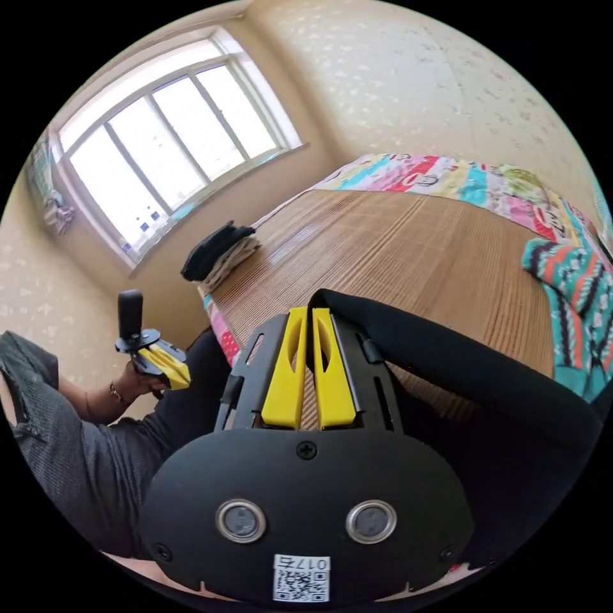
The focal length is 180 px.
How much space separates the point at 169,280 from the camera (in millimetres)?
1428

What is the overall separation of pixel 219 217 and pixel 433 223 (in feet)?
5.555

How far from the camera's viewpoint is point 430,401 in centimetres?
26.6

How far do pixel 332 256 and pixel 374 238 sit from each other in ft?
0.538

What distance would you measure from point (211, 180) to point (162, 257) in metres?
0.912

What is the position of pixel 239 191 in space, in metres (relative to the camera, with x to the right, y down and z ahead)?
(-0.651, -1.155, 1.414)

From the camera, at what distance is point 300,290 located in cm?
57.3

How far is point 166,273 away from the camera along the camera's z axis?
4.541 ft

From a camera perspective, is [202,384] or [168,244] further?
[168,244]

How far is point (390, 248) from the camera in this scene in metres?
0.522

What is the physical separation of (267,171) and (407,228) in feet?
5.285

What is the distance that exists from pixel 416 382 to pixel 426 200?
781 mm

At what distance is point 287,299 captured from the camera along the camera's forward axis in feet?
1.885

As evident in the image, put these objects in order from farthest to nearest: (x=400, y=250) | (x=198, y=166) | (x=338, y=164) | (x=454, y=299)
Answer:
(x=338, y=164)
(x=198, y=166)
(x=400, y=250)
(x=454, y=299)

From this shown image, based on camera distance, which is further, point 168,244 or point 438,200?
point 168,244

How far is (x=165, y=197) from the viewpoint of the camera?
1183 mm

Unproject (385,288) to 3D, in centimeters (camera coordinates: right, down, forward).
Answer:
(20.8, -6.1, 44.6)

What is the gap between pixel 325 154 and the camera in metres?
1.611

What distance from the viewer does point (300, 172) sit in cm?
160.1

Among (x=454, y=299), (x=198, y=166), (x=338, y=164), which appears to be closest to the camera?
(x=454, y=299)

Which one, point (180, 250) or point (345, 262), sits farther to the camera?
point (180, 250)

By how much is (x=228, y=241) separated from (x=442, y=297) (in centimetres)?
89.0

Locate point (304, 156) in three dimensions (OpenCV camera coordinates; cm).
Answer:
(-3.1, -170.3, 152.8)
